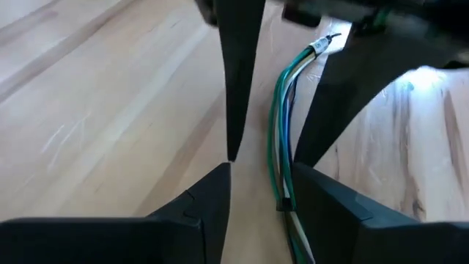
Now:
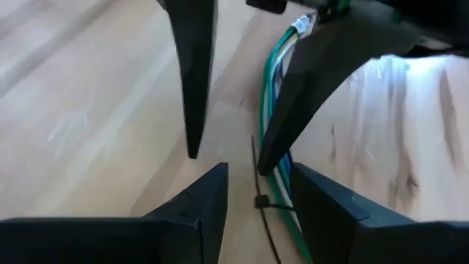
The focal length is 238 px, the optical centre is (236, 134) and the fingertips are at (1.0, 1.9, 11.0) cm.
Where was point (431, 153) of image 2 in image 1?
[436, 176]
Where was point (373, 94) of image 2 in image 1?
[377, 113]
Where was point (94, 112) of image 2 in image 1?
[97, 118]
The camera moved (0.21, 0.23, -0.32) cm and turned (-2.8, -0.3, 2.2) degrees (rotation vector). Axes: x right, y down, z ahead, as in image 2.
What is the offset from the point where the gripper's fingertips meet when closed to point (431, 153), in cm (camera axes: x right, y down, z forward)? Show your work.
Match in image 1: (436, 176)
Lens distortion: small
Corrected for the turn = (436, 176) rotated by (2.8, 0.3, -2.2) degrees = (438, 157)
Disparity in x = 438 - 431 = 7 px, too small to triangulate
Estimated depth ≈ 15.2 cm
Right of the camera = (x - centre x) · depth / focal length = (431 - 236) · 15.2 / 238 = 12.5 cm
Down from the camera = (y - centre y) · depth / focal length = (153 - 134) · 15.2 / 238 = 1.2 cm
From the fingertips = (right, down, depth) - fingertips = (12.5, 1.2, 15.2) - (1.0, 1.9, 11.0) = (11.5, -0.7, 4.2) cm
Would closing now pinch that exact spot? no
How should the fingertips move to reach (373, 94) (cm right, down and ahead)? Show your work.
Match in image 1: (377, 113)
Lens distortion: small
Corrected for the turn = (377, 113) rotated by (2.8, 0.3, -2.2) degrees = (378, 96)
Disparity in x = 378 - 373 = 5 px, too small to triangulate
Estimated depth ≈ 17.3 cm
Right of the camera = (x - centre x) · depth / focal length = (373 - 236) · 17.3 / 238 = 10.0 cm
Down from the camera = (y - centre y) · depth / focal length = (94 - 134) · 17.3 / 238 = -2.9 cm
From the fingertips = (right, down, depth) - fingertips = (10.0, -2.9, 17.3) - (1.0, 1.9, 11.0) = (9.0, -4.8, 6.3) cm
Would closing now pinch that exact spot? no
